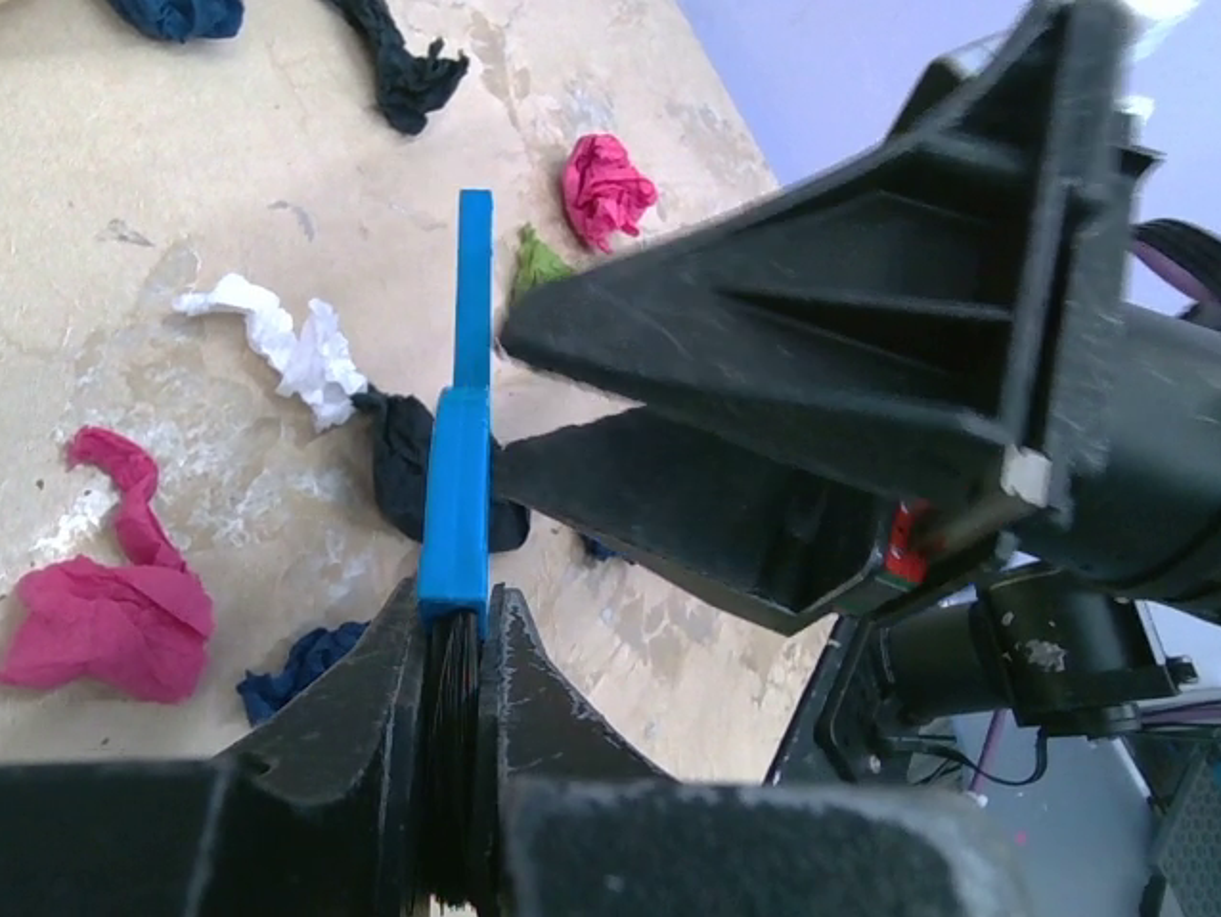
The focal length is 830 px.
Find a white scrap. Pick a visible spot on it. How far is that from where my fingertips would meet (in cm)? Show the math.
Where the fingertips would meet: at (462, 602), depth ≈ 14.8 cm
White scrap: at (310, 358), depth ≈ 27.8 cm
Ahead = object depth − fingertip depth = 27.8 − 14.8 = 13.0 cm
Right of the fingertips ≈ -5.8 cm
Down from the fingertips ≈ -6.1 cm
Straight-line distance = √(ahead² + right² + down²) = √(13.0² + (-5.8)² + (-6.1)²) = 15.5 cm
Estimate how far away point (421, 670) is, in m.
0.102
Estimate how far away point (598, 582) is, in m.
0.370
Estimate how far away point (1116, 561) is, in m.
0.162
